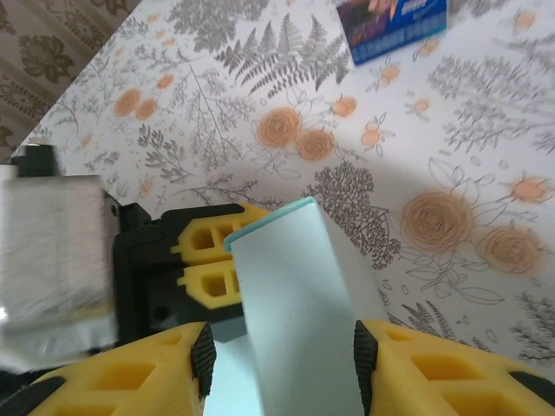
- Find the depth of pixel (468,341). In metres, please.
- That's 0.178 metres.
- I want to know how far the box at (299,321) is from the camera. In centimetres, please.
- The depth is 11.3 centimetres.
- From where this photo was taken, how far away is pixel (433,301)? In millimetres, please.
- Its depth is about 192 millimetres.
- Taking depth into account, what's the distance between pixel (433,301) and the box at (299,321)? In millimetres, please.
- They're about 114 millimetres apart.
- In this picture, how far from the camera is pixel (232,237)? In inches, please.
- Approximately 5.5 inches.
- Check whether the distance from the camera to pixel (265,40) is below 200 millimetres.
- No
